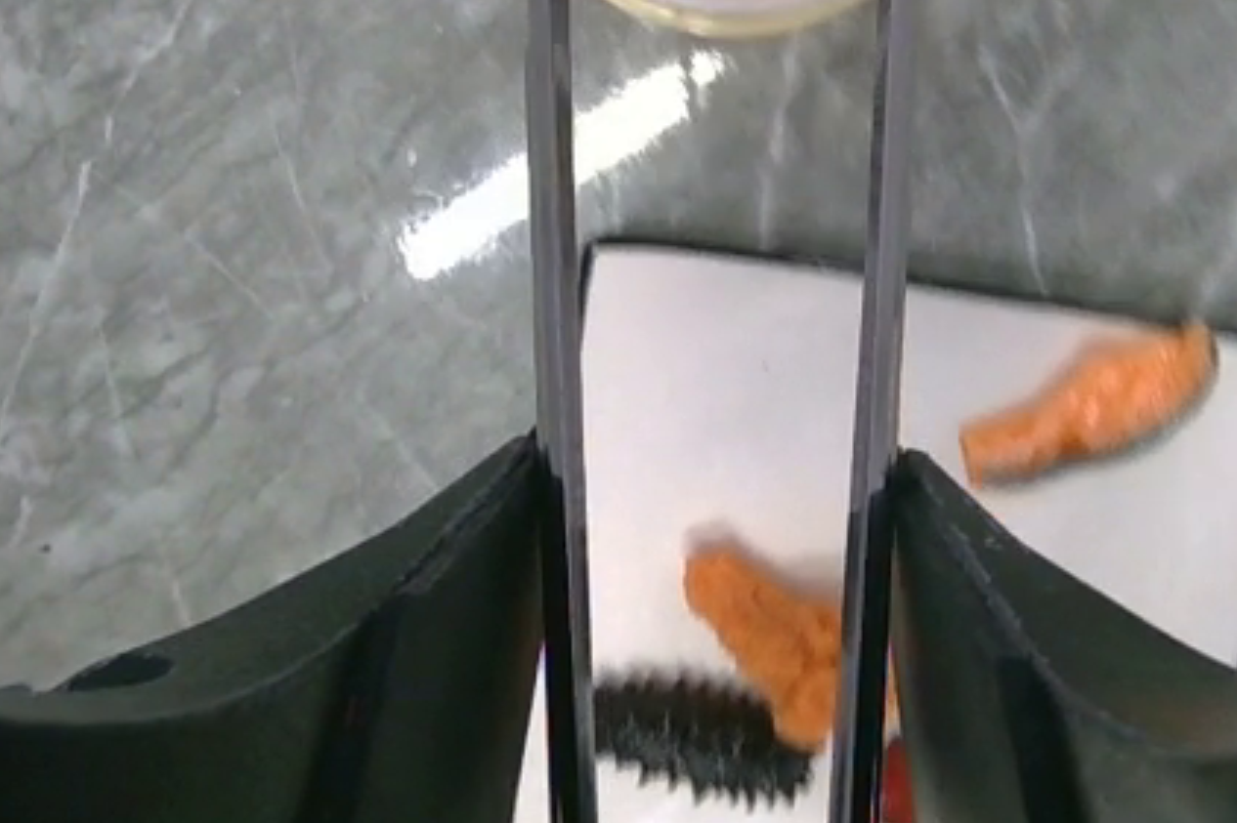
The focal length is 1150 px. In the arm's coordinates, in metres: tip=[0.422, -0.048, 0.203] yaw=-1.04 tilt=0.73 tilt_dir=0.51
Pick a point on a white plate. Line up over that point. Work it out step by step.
White plate: at (716, 355)
Spot straight below the gripper: (743, 300)
Error right in the image ≈ -0.008 m
Error up in the image ≈ -0.016 m
Image right, in the arm's axes = (cos(yaw), sin(yaw)) = (cos(-1.04), sin(-1.04)) = (0.506, -0.862)
Image up, in the arm's axes = (-sin(yaw), cos(yaw)) = (0.862, 0.506)
Move = error right × image right + error up × image up = -0.008 × (0.506, -0.862) + (-0.016) × (0.862, 0.506) = (-0.018, -0.001) m
Goal = tip + move = (0.422, -0.048) + (-0.018, -0.001) = (0.404, -0.049) m
Length of the move = √((-0.018)² + (-0.001)²) = 0.018 m
Already lined up (within 0.02 m)? 0.018 < 0.02, so yes
